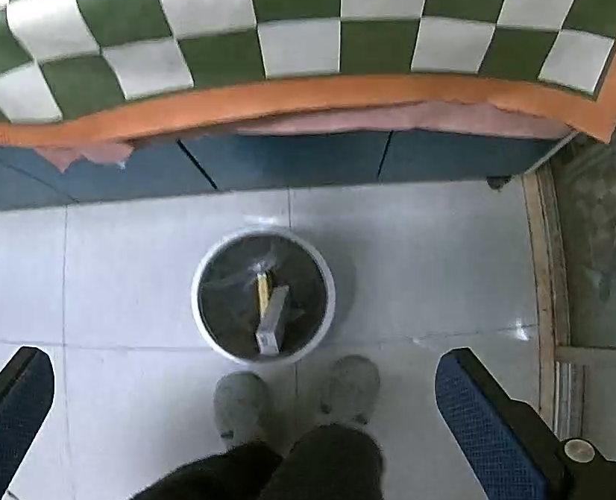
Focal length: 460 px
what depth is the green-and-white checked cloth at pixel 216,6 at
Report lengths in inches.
13.3 in
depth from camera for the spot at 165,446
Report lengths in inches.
38.9 in
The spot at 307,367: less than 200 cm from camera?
yes
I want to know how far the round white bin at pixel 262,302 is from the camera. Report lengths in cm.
93.1 cm
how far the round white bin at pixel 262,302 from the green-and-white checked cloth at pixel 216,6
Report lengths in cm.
66.9 cm
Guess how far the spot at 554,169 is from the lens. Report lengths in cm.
99.4 cm
